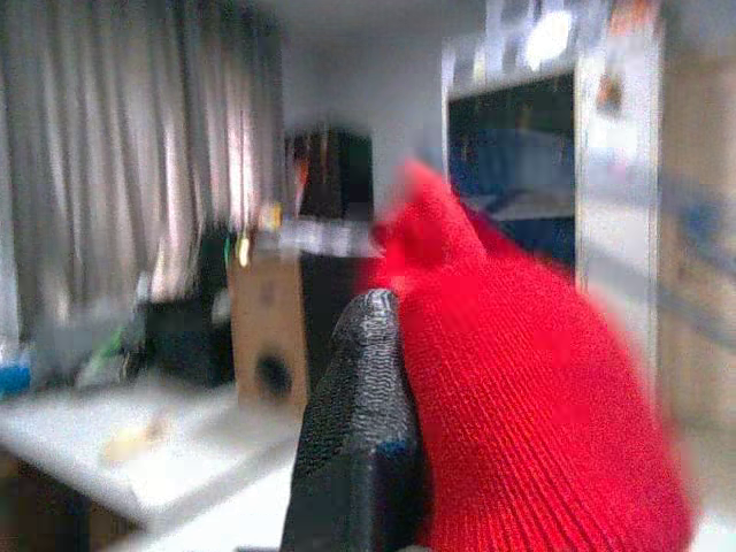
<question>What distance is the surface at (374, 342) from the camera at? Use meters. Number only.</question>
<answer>0.068</answer>
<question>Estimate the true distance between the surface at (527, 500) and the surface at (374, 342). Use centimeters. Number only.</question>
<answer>2.8</answer>
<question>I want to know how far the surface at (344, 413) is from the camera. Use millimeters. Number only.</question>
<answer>62</answer>
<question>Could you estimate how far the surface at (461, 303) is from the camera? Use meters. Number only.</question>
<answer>0.065</answer>
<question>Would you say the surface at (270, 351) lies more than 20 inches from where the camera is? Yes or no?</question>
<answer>yes</answer>
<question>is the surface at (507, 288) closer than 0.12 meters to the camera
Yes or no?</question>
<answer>yes</answer>
